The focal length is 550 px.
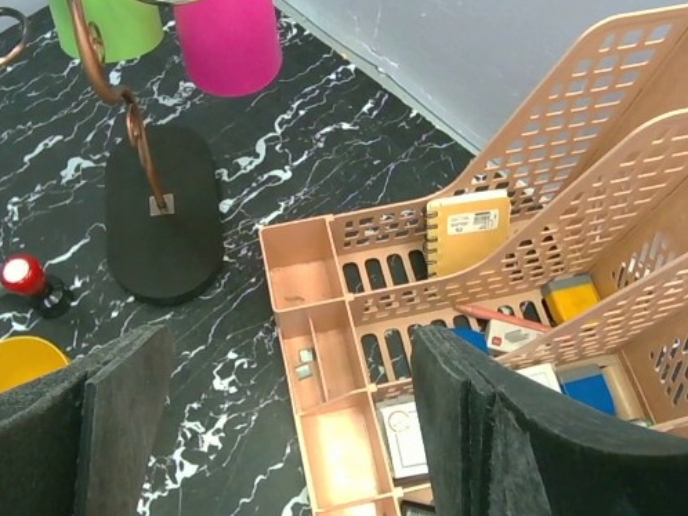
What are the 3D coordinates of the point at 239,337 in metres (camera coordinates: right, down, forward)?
(-0.104, 0.079, 0.537)

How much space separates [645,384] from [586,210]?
0.192m

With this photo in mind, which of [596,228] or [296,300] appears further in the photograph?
[296,300]

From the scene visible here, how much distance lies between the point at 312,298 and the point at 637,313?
0.288 m

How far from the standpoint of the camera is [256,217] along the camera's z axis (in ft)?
1.963

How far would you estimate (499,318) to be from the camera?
0.536 metres

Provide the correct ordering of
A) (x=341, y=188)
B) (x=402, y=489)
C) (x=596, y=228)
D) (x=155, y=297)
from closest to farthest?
(x=402, y=489)
(x=596, y=228)
(x=155, y=297)
(x=341, y=188)

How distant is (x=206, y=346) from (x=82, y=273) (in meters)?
0.161

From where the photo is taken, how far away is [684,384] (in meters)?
0.448

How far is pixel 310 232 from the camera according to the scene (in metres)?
0.514

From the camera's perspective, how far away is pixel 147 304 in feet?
1.797

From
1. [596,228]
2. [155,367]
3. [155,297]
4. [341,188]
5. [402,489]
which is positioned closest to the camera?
[155,367]

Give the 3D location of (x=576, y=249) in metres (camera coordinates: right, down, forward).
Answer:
(0.204, -0.008, 0.488)

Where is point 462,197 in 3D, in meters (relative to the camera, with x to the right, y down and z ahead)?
(0.109, -0.055, 0.512)

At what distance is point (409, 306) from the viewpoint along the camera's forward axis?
1.720 feet

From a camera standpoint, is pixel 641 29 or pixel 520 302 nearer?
pixel 641 29

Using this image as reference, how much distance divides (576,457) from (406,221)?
0.480 metres

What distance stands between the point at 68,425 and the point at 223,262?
0.484 metres

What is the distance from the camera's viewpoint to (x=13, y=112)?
65.2 centimetres

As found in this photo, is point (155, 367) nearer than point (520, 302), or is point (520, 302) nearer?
point (155, 367)

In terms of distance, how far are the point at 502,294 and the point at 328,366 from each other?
18.8cm

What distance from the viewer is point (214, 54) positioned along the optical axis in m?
0.417

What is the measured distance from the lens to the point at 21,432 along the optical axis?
7.2cm
